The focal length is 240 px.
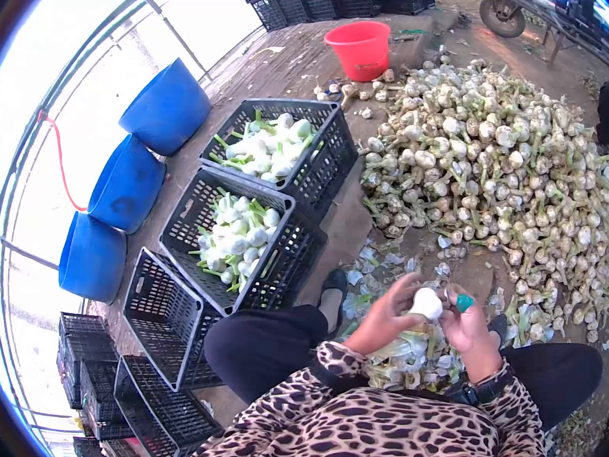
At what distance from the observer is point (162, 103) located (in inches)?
43.01

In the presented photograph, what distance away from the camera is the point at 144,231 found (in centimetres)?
108.9

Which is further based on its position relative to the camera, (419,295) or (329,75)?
(329,75)

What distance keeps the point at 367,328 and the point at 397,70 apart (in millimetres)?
1075

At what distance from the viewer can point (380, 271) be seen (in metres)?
0.704

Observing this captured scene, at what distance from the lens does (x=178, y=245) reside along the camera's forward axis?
2.321ft

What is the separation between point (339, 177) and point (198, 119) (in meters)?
1.168

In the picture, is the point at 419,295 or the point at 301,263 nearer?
the point at 419,295

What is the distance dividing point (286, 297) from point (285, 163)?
0.357 meters

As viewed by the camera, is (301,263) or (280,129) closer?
(301,263)

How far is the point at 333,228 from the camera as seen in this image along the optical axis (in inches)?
28.34

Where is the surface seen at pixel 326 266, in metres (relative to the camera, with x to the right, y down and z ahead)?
(0.068, 0.118, 0.726)

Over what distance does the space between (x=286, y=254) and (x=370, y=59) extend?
0.864 m

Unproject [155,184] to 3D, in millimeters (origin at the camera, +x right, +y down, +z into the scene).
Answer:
(-869, -248, 1154)

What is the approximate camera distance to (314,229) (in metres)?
0.622

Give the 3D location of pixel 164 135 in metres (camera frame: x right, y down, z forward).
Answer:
(-0.929, -0.600, 1.257)

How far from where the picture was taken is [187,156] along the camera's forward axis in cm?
126.1

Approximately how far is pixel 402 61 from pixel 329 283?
1114 mm

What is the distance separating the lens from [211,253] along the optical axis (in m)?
0.674

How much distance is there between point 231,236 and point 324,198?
11.57 inches

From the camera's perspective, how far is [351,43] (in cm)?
73.3

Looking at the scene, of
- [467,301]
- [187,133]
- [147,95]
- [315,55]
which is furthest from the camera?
[187,133]

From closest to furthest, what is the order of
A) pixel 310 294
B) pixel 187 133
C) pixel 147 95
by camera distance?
1. pixel 310 294
2. pixel 147 95
3. pixel 187 133
